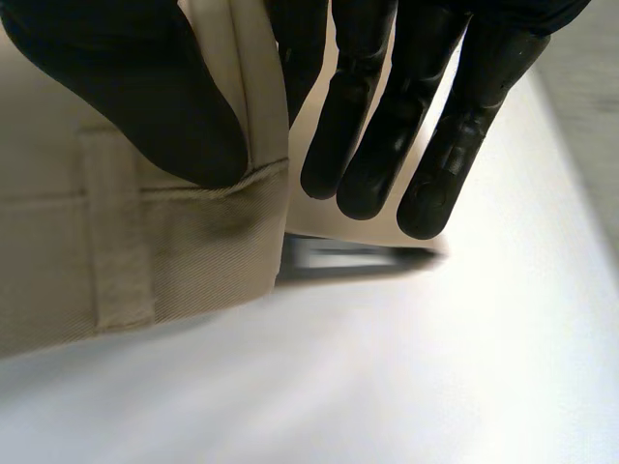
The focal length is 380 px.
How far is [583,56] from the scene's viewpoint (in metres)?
0.546

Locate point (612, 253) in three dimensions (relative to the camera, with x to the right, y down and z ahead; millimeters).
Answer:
(468, 38, 576)

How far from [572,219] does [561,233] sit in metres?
0.048

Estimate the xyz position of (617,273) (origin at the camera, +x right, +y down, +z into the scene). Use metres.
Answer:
(0.475, 0.068, 0.575)

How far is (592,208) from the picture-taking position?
1.901 feet

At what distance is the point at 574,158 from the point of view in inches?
22.89

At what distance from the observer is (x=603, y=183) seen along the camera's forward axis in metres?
0.563

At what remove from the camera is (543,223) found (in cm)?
50.3

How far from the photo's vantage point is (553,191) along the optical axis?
0.538 meters

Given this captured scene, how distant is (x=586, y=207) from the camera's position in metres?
0.577

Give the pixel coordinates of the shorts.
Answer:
(146, 251)

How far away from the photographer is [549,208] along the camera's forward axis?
523 mm
